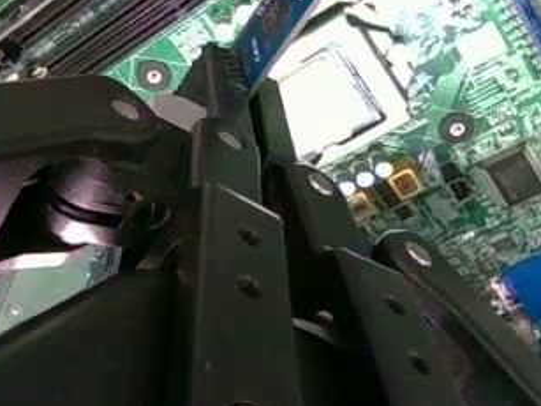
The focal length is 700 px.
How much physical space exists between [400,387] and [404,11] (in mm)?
165

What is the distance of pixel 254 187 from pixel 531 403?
51 millimetres

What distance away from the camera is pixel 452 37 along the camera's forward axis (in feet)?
0.761

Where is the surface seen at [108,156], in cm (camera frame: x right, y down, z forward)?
(-2.6, -0.7, 10.9)

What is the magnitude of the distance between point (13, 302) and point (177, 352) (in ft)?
0.495

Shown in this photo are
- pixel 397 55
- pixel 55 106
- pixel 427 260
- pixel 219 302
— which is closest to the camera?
pixel 219 302

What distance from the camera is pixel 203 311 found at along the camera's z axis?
0.258 feet

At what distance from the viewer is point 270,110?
0.153 m

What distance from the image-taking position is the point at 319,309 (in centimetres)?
10.7

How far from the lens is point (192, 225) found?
0.095 m

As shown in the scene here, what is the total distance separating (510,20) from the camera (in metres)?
0.228

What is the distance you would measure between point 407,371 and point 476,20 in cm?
16.7

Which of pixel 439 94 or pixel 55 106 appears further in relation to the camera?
pixel 439 94

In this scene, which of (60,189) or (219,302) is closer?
(219,302)

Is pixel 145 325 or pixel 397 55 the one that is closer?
pixel 145 325

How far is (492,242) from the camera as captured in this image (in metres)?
0.281

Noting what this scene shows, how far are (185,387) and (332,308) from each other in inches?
1.50

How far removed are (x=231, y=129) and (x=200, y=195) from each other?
3.2cm

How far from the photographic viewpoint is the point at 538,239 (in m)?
0.281

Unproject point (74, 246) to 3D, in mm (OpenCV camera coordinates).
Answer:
(-32, 7, 112)

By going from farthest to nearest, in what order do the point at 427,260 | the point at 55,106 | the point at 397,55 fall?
1. the point at 397,55
2. the point at 427,260
3. the point at 55,106

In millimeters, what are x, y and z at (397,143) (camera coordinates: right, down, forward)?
(44, -21, 254)

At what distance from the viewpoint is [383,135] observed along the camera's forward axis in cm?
25.2
